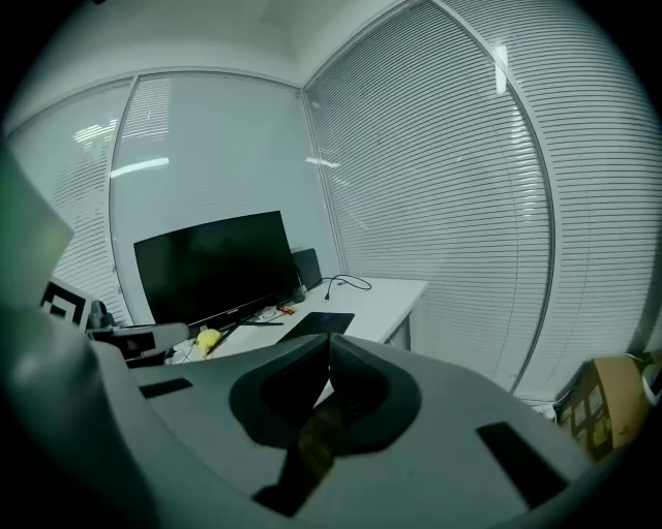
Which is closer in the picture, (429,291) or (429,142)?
(429,142)

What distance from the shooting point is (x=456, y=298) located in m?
0.617

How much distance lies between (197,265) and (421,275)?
0.977 meters

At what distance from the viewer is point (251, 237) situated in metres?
0.574

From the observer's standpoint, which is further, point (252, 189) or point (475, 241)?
point (252, 189)

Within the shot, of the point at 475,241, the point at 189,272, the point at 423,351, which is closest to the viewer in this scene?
the point at 189,272

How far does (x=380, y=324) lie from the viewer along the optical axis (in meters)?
0.462

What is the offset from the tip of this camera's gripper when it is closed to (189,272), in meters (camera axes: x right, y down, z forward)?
(-0.494, -0.016, 0.330)

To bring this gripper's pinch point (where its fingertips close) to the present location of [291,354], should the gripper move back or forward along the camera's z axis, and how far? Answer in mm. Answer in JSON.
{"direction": "back", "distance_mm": 34}

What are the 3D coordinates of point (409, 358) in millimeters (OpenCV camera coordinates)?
(38, 48, 66)

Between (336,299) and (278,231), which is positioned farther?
(336,299)

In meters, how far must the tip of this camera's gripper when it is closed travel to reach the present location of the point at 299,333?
0.450

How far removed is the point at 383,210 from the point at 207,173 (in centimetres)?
92.8

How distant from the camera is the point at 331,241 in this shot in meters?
1.068

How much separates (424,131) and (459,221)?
43.1 cm

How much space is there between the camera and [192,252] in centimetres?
44.6

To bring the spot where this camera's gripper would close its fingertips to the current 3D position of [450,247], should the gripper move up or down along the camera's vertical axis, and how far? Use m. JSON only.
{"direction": "up", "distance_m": 0.116}

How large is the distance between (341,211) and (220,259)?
0.777 metres

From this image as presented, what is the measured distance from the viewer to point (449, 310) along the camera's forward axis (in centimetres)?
65.4

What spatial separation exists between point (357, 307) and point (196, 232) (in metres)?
0.674

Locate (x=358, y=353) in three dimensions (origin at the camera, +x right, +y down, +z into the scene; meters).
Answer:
(0.014, 0.050, 0.076)

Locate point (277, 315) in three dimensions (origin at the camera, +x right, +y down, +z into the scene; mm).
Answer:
(-240, 238, 646)

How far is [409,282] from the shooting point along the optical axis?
71.8cm

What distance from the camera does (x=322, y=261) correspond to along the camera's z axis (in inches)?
40.04

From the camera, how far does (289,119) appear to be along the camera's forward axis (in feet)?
2.795

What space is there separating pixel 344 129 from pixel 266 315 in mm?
1137

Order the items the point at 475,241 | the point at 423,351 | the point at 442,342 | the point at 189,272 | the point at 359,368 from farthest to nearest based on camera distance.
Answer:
the point at 423,351 > the point at 442,342 > the point at 475,241 > the point at 189,272 > the point at 359,368
